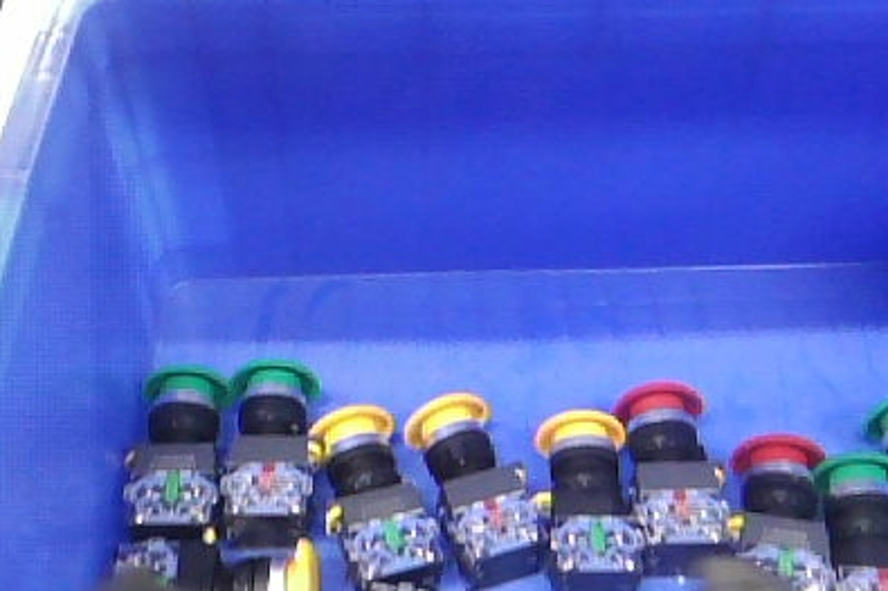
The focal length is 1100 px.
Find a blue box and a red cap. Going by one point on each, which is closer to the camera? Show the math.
Blue box: at (801, 194), depth ≈ 52.4 cm
Red cap: at (756, 452), depth ≈ 45.8 cm
Comparison: 45.8 < 52.4
Answer: red cap
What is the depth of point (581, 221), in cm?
52.9
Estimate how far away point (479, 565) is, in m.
0.424
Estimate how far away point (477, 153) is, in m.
0.494
